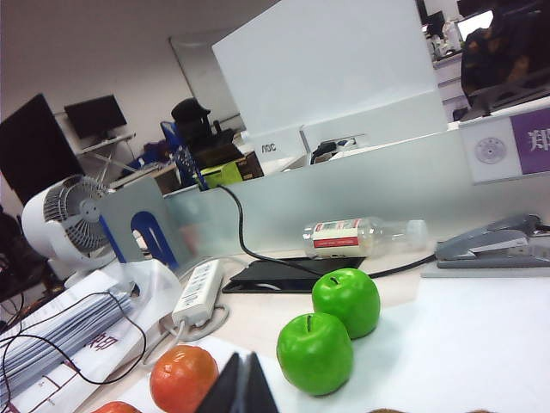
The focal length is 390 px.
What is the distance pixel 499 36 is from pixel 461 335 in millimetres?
2698

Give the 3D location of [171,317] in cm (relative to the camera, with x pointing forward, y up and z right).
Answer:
(68.9, -19.7, -19.1)

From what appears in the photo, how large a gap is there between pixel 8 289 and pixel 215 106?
4.183m

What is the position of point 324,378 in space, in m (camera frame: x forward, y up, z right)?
(0.387, -0.170, 0.044)

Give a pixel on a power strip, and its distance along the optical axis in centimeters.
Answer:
(198, 292), 67.5 centimeters

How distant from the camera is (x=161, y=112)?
4.513 metres

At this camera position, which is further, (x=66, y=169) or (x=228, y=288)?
(x=66, y=169)

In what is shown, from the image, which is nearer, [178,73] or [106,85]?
[106,85]

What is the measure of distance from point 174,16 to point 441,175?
500.6cm

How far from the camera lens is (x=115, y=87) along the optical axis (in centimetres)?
415.4

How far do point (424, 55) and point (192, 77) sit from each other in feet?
15.120

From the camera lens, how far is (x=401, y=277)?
557mm

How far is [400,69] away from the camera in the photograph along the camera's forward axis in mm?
667

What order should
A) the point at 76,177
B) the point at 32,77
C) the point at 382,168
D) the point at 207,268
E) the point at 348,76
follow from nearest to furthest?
1. the point at 382,168
2. the point at 348,76
3. the point at 207,268
4. the point at 76,177
5. the point at 32,77

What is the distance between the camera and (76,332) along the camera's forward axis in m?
0.681

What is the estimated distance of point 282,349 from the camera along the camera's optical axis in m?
0.405

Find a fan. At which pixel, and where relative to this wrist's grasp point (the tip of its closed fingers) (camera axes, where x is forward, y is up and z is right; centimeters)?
(69,215), offset (87.7, 1.1, -51.3)

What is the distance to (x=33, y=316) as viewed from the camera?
0.787 m

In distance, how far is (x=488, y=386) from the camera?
343mm
